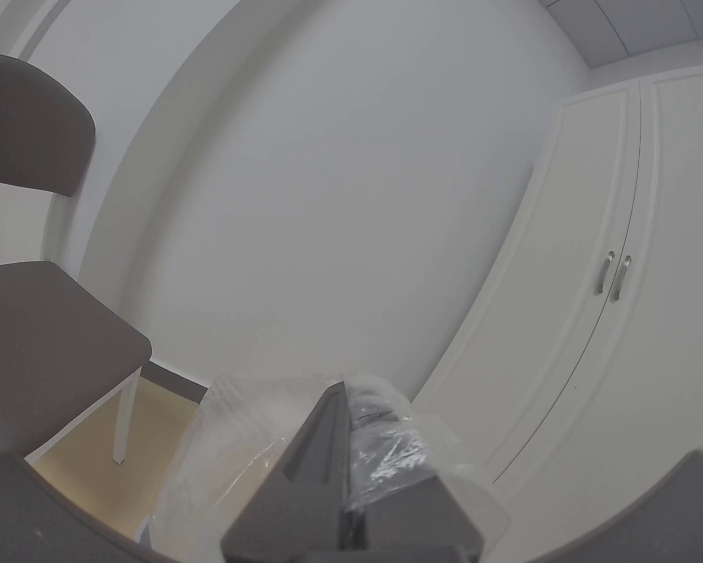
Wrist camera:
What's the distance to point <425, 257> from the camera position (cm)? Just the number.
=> 93.5
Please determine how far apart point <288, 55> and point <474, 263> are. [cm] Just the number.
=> 107.9
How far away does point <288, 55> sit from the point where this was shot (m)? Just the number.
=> 0.623
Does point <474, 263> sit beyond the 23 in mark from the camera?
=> yes
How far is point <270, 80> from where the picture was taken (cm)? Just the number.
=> 63.6
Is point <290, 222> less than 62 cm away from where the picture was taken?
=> no
